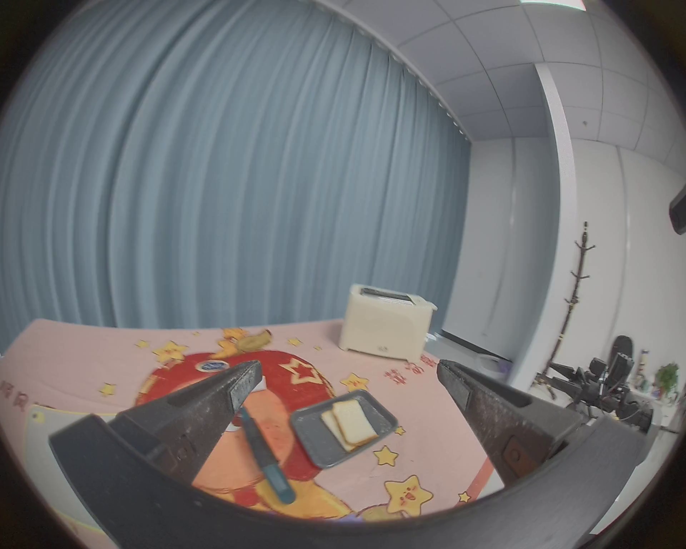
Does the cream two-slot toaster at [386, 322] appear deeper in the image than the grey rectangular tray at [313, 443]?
Yes.
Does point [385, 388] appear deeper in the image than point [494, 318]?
No.
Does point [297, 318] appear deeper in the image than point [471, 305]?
No.
